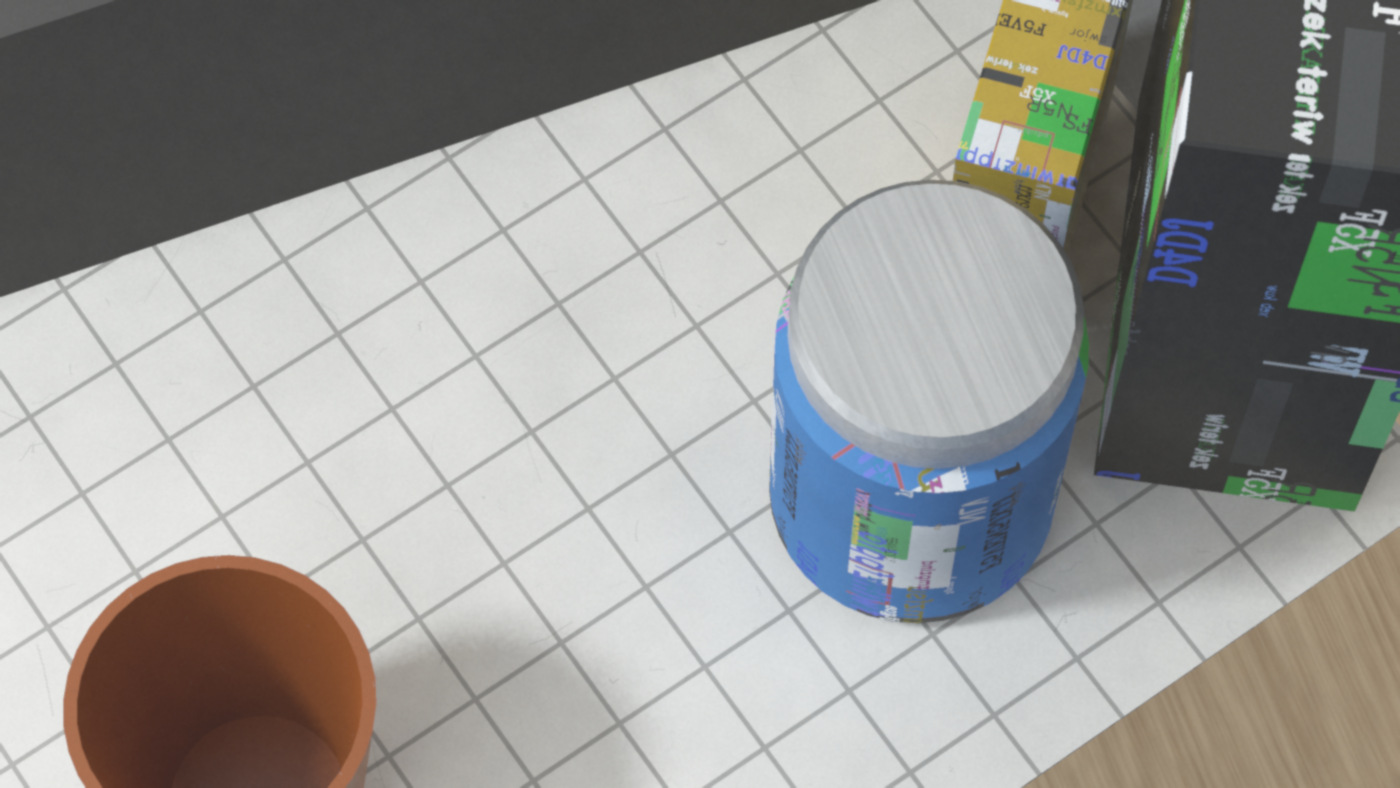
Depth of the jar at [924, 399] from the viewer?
Roughly 78.4 cm.
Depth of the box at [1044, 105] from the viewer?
Roughly 84.2 cm.
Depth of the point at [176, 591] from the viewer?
Roughly 81.0 cm.
